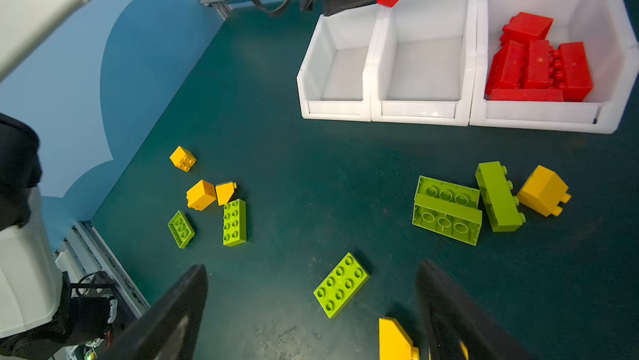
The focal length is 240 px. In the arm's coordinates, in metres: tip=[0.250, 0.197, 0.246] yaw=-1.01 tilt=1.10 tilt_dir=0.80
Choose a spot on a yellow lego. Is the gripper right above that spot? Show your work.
Yellow lego: at (541, 195)
Spot straight below the gripper: (389, 307)
Offset right in the picture ≈ 0.167 m
Offset up in the picture ≈ 0.087 m
Picture right, in the arm's axes = (cos(yaw), sin(yaw)) = (cos(-1.01), sin(-1.01)) = (0.532, -0.847)
Picture up, in the arm's axes = (-sin(yaw), cos(yaw)) = (0.847, 0.532)
Move = offset right · picture right + offset up · picture up = 0.167 · (0.532, -0.847) + 0.087 · (0.847, 0.532) = (0.163, -0.095) m
Goal = tip + move = (0.250, 0.197) + (0.163, -0.095) = (0.413, 0.102) m
Length of the move = √(0.163² + (-0.095)²) = 0.189 m
Lined up (within 0.02 m)? 0.189 ≥ 0.02, so no
